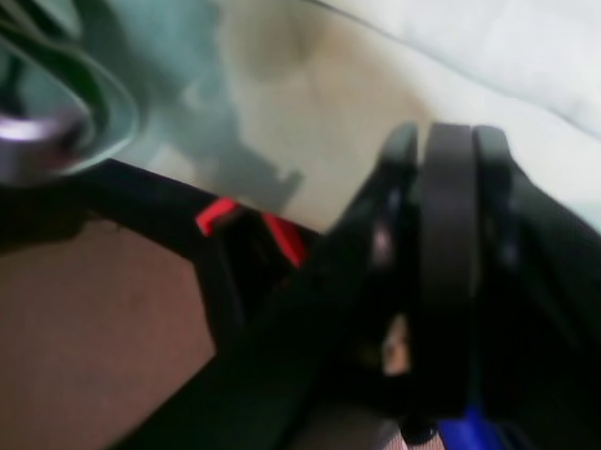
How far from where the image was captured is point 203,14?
21.6cm

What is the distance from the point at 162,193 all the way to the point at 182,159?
18 millimetres

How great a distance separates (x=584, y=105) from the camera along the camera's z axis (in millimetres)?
161

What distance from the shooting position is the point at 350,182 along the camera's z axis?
8.05 inches

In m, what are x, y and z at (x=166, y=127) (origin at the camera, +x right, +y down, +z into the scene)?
(-0.041, -0.031, 0.233)

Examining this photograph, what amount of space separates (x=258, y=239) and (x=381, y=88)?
0.211 ft

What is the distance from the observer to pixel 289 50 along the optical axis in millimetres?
204

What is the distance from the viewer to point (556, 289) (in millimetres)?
78

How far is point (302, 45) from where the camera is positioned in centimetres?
20.1

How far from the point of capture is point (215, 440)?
0.065 metres

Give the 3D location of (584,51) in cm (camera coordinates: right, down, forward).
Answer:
(6.9, -4.3, 15.8)

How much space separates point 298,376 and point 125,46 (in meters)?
0.184

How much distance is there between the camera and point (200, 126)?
0.226m

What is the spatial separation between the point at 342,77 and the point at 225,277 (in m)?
0.068

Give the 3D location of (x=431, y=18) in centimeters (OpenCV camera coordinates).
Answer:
(3.5, -5.5, 17.7)

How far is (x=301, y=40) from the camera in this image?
7.92 inches
